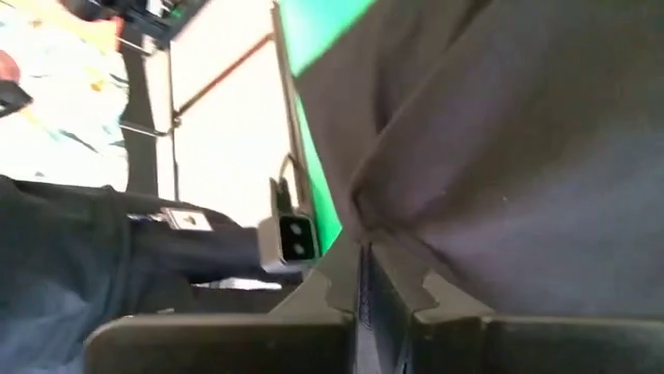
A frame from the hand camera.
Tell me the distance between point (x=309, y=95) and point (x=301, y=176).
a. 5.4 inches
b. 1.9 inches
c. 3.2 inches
c.
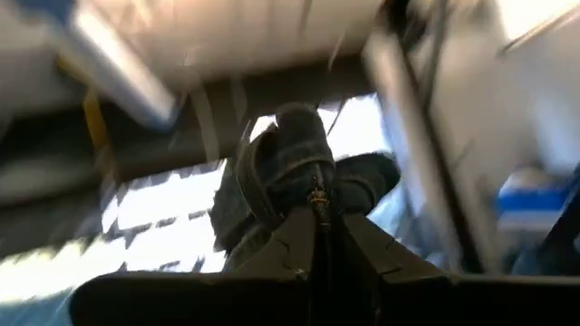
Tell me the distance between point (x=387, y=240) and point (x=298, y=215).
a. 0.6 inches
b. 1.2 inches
b.
